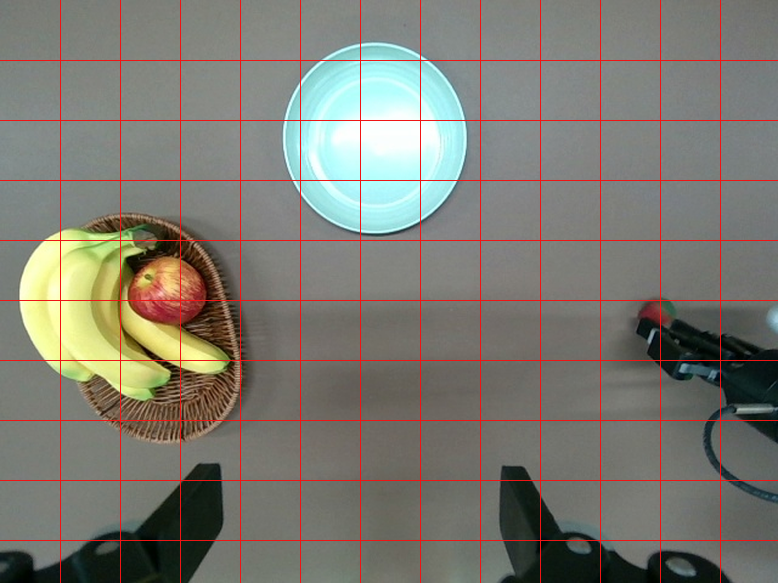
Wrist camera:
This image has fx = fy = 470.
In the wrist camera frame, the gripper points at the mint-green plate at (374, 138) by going up.
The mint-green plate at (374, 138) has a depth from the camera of 52.0 cm.
